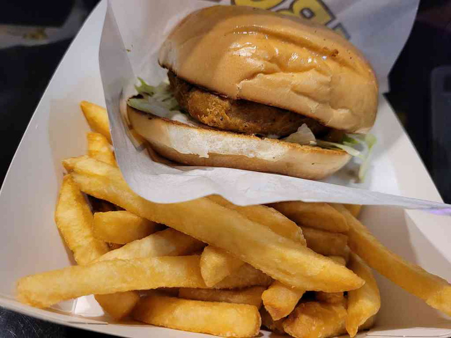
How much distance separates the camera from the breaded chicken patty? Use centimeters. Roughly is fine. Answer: 28
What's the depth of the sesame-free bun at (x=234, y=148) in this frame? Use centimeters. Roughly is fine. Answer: 27
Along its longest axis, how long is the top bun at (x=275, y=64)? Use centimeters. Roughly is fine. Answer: 10
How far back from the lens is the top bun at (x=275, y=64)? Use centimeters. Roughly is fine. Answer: 27
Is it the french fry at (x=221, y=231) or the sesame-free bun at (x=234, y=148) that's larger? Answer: french fry
